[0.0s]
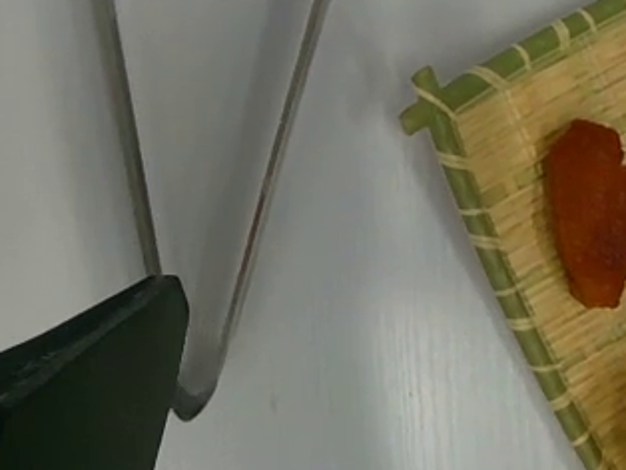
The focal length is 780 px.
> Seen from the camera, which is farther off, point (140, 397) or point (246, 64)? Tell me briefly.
Point (246, 64), by depth.
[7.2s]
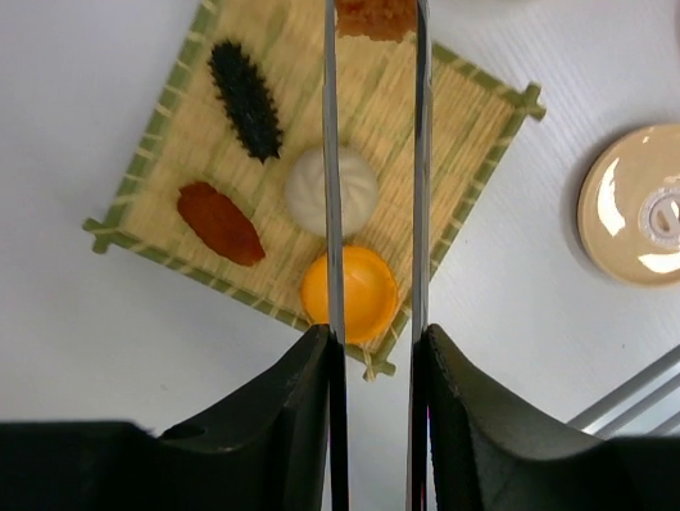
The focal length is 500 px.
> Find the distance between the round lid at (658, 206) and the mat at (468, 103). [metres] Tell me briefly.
roughly 0.156 m
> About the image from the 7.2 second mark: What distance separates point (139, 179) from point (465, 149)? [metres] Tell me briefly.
Just about 0.213 m.
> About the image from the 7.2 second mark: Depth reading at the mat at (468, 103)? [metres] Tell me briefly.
About 0.323 m.
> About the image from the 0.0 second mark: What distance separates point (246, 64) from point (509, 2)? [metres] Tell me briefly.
I get 0.099 m.
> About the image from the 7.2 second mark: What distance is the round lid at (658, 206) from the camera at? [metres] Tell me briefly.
Looks like 0.340 m.
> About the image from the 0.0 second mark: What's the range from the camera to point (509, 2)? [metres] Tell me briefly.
I'd estimate 0.276 m.
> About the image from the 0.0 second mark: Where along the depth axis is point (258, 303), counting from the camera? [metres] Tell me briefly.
Estimated at 0.289 m.
